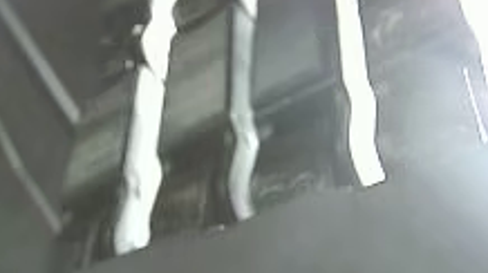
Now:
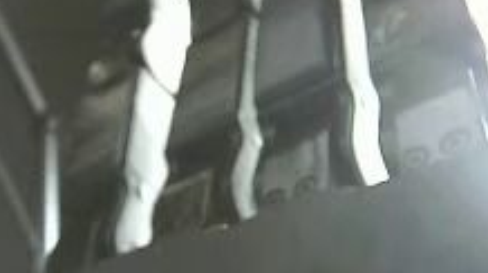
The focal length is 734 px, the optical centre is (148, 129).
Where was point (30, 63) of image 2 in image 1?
[60, 78]
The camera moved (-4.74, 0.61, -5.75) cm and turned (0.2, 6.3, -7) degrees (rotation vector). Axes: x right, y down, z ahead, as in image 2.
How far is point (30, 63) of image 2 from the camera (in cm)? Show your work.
Match in image 1: (60, 78)
Lens distortion: small
Corrected for the turn = (60, 78) rotated by (-0.2, -6.3, 7) degrees = (-16, 64)
Parallax in x = -16 - 30 = -46 px
Pixels from centre = -16 - 148 = -164 px
Depth = (focal length * move right - pixels from centre * move ahead) / parallax = (734 * (-4.74) - (-164) * (-5.75)) / (-46) = (-3479.16 - 943) / (-46) = -4422.16 / (-46) = 96.1 cm
